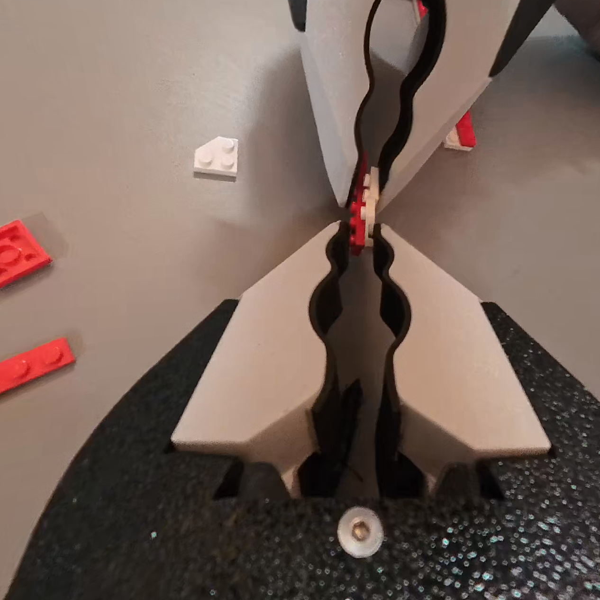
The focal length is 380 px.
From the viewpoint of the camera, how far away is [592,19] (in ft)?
0.66

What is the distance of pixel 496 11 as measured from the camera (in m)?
0.10

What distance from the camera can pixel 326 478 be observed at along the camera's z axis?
134 mm

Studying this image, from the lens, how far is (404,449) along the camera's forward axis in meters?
0.07

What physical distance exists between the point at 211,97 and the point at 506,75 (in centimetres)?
18.2

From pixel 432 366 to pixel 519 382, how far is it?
0.055ft

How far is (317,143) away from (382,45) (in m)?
0.08

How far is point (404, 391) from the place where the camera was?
0.07 m

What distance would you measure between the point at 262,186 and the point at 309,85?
4.8cm

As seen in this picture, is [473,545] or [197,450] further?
[197,450]

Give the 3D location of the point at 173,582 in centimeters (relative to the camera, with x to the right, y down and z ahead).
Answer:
(-1.4, 3.3, 5.1)

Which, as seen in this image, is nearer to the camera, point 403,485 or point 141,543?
point 141,543

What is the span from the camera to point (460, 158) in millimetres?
185

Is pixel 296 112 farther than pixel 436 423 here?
Yes

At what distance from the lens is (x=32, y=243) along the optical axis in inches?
5.16

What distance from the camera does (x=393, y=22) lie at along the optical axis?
202 mm

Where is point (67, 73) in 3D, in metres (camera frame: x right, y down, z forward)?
(-0.087, -0.088, 0.153)

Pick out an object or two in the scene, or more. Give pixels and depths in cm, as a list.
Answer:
- grey table (98, 58): 15.8 cm
